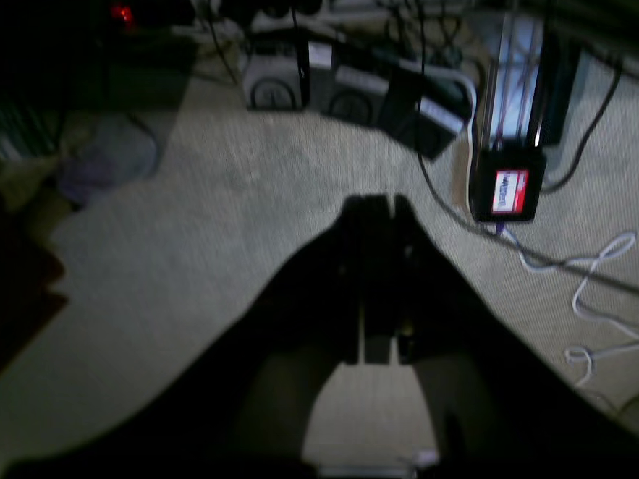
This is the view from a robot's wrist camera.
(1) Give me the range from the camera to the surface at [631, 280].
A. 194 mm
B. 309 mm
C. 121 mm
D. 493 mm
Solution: B. 309 mm
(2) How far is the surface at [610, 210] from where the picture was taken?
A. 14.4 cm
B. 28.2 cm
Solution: B. 28.2 cm
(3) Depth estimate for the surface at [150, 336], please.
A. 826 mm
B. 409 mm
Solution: B. 409 mm
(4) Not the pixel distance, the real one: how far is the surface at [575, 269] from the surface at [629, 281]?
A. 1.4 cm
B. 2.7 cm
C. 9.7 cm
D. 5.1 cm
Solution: D. 5.1 cm
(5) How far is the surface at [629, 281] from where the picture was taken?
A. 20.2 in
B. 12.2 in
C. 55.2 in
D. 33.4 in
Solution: B. 12.2 in
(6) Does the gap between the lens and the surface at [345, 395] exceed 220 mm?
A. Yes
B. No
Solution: A. Yes
